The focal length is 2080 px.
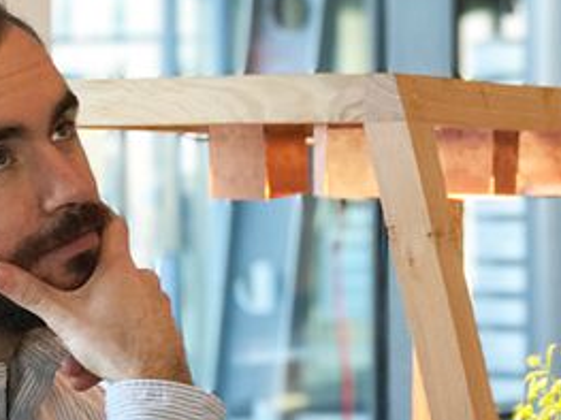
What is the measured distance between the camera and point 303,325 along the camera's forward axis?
19.4ft

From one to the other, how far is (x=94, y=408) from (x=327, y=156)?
308mm

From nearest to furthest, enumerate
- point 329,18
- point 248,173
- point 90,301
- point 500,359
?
point 90,301 < point 248,173 < point 329,18 < point 500,359

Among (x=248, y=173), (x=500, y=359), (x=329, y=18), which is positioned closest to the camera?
(x=248, y=173)

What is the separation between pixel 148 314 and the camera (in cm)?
158

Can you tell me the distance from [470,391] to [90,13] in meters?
4.01

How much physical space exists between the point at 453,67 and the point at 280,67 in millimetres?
1119

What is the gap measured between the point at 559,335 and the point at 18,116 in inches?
123

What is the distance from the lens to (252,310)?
19.2 ft

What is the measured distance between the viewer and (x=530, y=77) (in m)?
4.54

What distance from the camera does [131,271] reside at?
5.21 feet

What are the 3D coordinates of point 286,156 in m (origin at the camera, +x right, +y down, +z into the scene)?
(0.01, -0.05, 1.88)

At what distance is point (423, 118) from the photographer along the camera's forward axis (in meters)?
1.68

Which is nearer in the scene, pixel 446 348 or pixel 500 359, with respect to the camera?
pixel 446 348

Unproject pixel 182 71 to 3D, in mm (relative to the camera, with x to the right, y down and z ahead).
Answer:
(-267, -379, 5729)

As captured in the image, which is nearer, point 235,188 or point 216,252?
point 235,188

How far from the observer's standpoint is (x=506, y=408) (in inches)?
223

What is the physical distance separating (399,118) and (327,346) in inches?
169

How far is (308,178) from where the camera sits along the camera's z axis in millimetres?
1977

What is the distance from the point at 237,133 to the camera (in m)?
1.85

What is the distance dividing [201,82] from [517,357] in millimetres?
5203

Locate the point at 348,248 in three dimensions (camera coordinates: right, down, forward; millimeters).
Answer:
(192, 108, 5864)

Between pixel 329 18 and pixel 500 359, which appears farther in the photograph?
pixel 500 359
